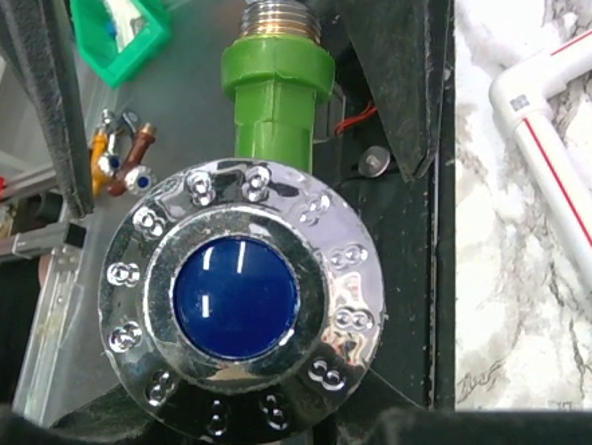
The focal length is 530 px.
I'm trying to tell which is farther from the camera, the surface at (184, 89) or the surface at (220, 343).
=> It would be the surface at (184, 89).
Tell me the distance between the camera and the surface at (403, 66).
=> About 5.0 inches.
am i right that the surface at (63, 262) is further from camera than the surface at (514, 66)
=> Yes.
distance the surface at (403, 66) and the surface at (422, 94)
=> Best guess: 0.4 inches.
